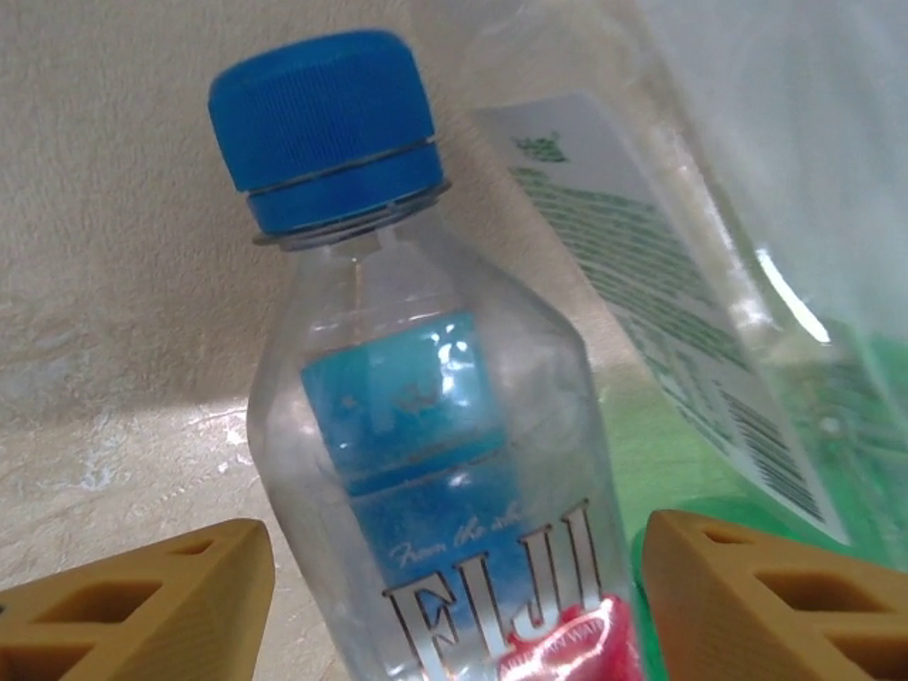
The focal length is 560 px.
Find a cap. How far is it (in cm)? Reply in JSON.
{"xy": [322, 119], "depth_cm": 6.9}
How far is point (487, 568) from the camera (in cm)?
8.0
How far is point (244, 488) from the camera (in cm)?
12.9
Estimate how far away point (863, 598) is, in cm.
6.4
